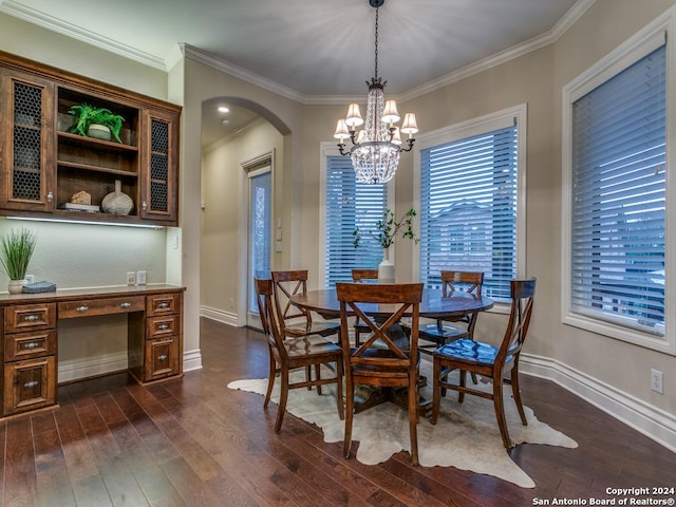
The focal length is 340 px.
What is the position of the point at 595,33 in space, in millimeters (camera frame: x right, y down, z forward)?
(1998, -1711, 2666)

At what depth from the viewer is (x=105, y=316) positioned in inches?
129

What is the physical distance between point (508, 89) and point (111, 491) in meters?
4.32

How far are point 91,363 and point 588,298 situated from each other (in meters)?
4.38

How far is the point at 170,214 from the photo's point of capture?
3281 millimetres

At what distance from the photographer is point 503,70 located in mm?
3457

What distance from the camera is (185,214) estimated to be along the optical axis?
11.0 feet

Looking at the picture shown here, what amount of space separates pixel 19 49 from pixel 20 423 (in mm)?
2872

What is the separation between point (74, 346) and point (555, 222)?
447 cm

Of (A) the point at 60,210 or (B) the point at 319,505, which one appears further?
(A) the point at 60,210

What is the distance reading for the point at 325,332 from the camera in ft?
9.34

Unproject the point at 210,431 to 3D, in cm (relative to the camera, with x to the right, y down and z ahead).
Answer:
(-81, 114, 220)

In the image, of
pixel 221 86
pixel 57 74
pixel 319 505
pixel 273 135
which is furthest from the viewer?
pixel 273 135

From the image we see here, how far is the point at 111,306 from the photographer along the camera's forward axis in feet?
9.27

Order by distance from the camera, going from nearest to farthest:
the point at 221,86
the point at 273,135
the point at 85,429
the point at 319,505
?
1. the point at 319,505
2. the point at 85,429
3. the point at 221,86
4. the point at 273,135

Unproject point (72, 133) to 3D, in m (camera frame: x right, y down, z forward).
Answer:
(-2.22, -1.00, 2.87)

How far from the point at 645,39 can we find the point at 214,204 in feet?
18.7

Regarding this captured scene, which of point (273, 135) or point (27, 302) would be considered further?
point (273, 135)

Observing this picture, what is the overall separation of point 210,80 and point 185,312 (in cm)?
236

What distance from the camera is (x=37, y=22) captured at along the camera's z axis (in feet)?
9.34

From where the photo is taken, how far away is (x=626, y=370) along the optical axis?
238 cm

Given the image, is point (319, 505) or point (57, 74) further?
point (57, 74)

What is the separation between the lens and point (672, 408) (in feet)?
6.75
